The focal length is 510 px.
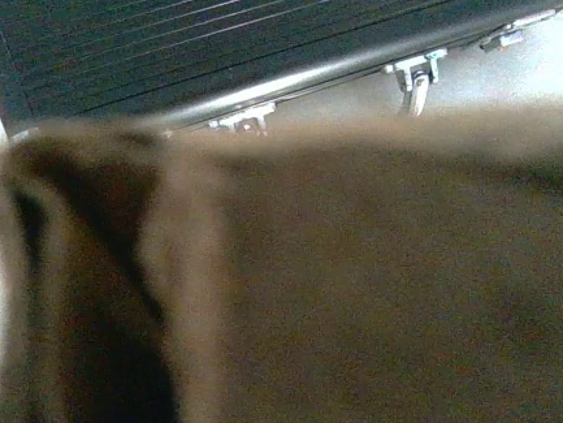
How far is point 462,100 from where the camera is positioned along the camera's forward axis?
1.028ft

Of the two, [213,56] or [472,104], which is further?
[472,104]

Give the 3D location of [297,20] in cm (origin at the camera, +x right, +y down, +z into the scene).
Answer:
(0.6, -7.9, 22.0)

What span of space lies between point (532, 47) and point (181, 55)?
223mm

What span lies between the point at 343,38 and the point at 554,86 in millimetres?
170

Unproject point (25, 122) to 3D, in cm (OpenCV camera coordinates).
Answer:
(-9.9, -3.5, 19.0)

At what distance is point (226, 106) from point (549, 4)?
0.161m

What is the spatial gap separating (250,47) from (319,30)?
3.1cm

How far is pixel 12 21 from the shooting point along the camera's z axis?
0.189 m

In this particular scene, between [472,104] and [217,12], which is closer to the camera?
[217,12]

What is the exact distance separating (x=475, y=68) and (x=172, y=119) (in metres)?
0.193

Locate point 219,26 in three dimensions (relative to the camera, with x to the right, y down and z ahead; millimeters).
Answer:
(-26, -75, 211)

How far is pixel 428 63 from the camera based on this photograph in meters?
0.272

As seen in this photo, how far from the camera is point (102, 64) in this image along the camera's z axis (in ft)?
0.652

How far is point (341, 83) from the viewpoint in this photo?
11.48 inches

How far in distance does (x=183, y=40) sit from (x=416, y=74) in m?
0.125

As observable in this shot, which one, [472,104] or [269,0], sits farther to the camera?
[472,104]

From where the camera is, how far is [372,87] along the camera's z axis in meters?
0.298

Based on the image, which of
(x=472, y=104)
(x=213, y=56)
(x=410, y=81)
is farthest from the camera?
(x=472, y=104)

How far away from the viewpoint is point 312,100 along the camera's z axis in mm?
288

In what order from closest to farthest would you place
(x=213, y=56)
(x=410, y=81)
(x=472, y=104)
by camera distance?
(x=213, y=56) < (x=410, y=81) < (x=472, y=104)

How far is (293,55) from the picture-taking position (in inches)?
8.68

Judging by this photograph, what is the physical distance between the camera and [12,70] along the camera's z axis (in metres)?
0.189
